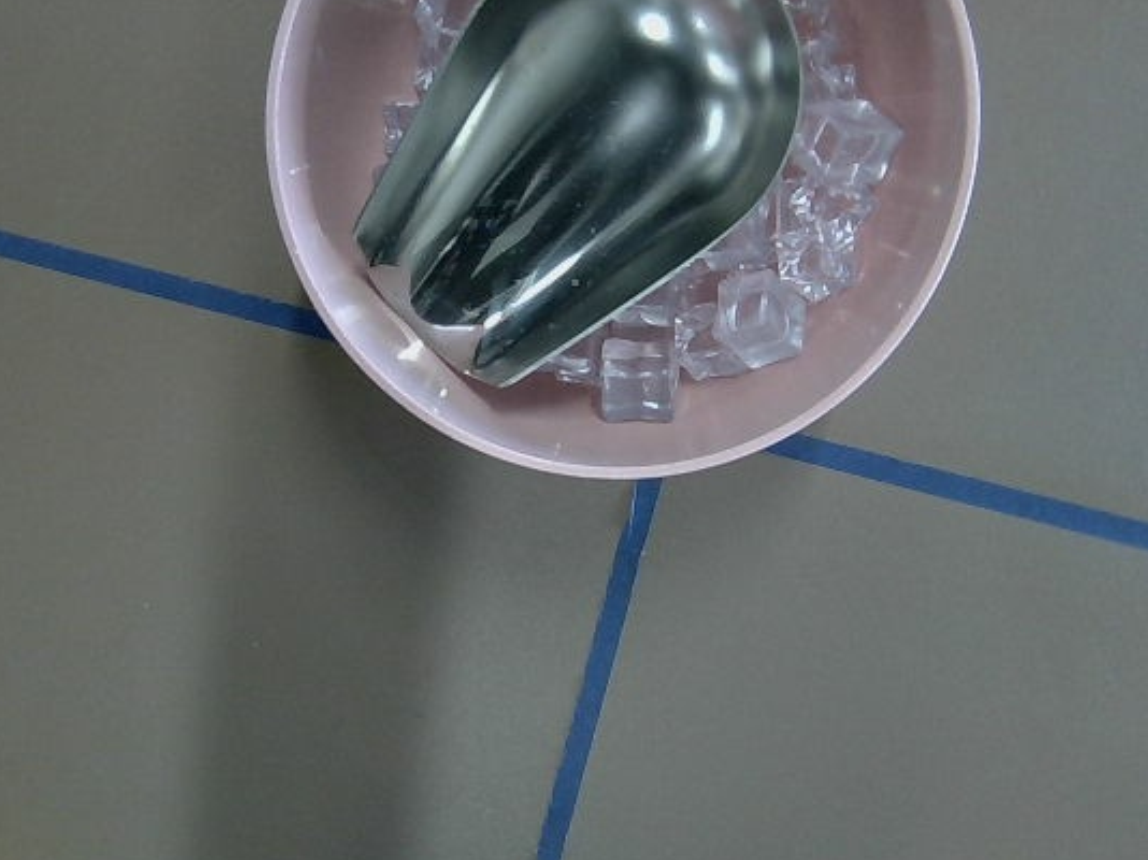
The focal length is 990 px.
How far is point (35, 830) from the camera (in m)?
0.40
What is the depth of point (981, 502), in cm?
37.3
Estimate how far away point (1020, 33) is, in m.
0.36
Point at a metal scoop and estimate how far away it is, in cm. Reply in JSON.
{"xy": [605, 121], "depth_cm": 28.0}
